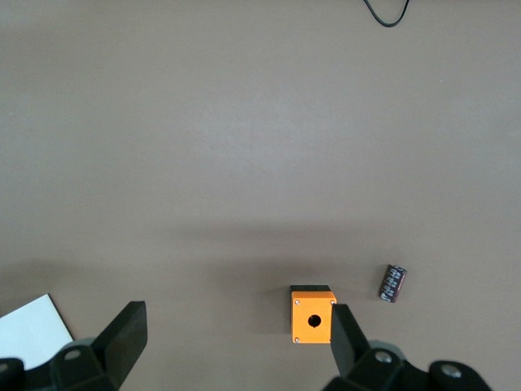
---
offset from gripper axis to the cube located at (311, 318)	9.6 cm right, 18.6 cm down.
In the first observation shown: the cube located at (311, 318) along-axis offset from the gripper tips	34.5 cm.
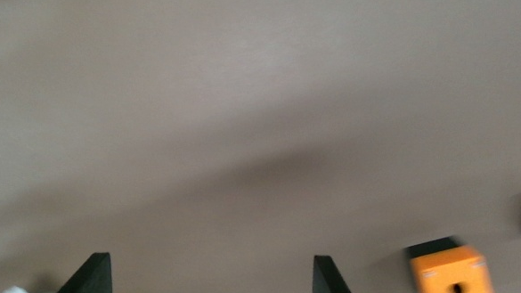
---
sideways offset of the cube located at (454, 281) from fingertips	29.4 cm right.
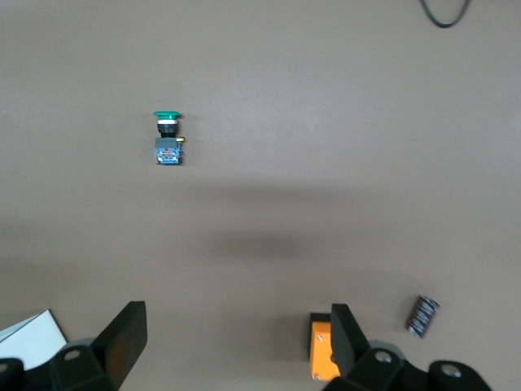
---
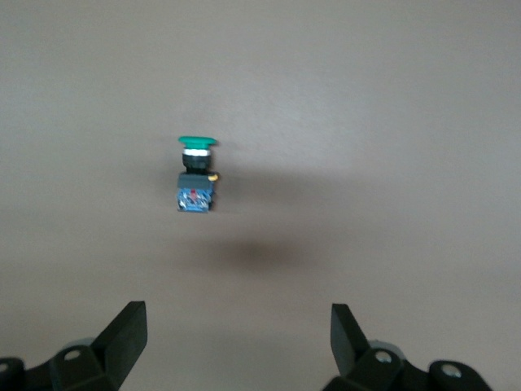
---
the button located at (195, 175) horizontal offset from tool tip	5.7 cm left.
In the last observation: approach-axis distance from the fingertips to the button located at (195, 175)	17.4 cm.
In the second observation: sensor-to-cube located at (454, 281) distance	44.5 cm.
